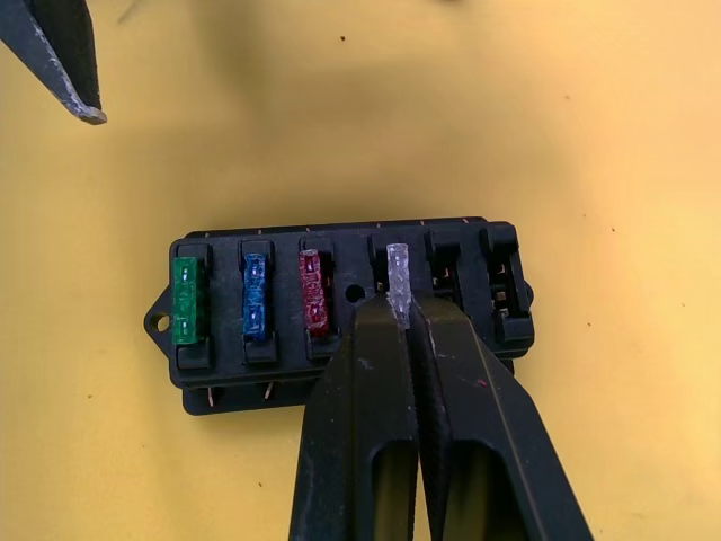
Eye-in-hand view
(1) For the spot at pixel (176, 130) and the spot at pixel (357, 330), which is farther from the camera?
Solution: The spot at pixel (176, 130).
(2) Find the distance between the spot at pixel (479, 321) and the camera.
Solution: 11.4 centimeters.
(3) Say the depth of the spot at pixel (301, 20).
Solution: 16.2 centimeters.
